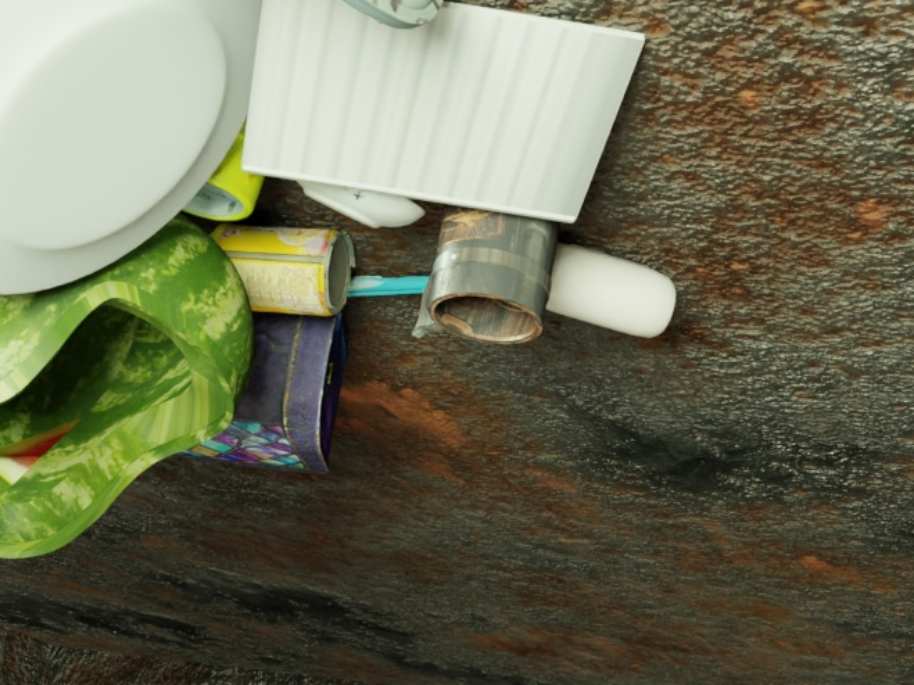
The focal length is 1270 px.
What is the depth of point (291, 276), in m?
0.950
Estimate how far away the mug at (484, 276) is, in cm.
84.8
